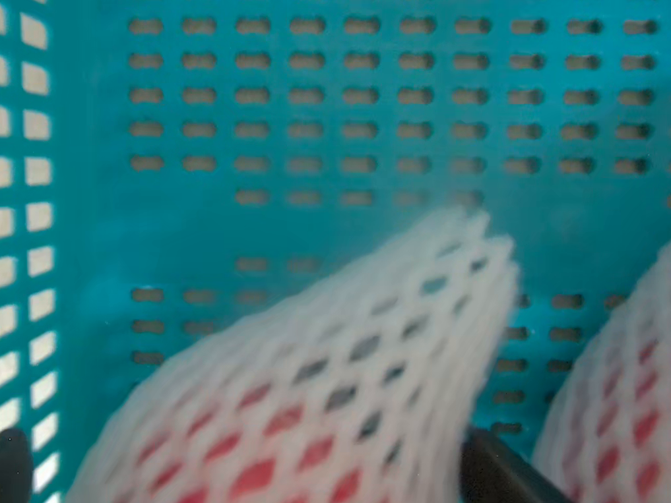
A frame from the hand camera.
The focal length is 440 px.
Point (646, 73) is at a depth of 140 mm.
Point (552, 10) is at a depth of 132 mm.
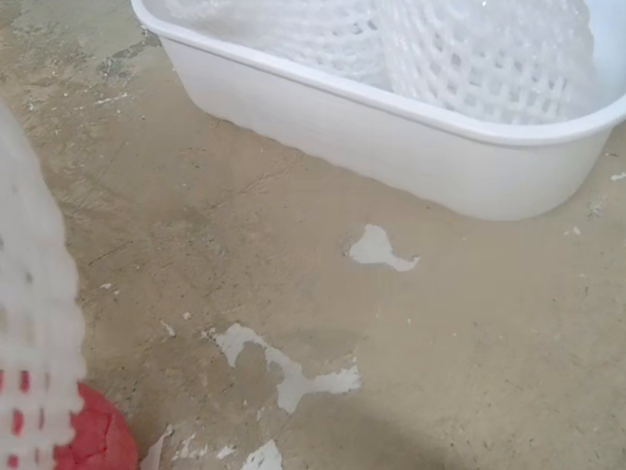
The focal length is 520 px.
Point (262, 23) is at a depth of 203 mm.
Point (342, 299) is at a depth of 226 mm.
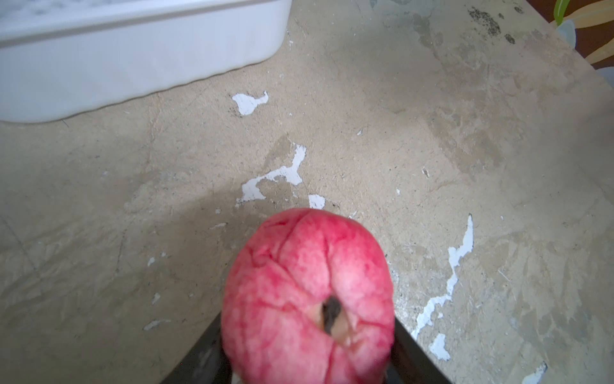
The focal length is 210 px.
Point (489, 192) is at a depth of 210 mm.
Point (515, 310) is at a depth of 174 mm.
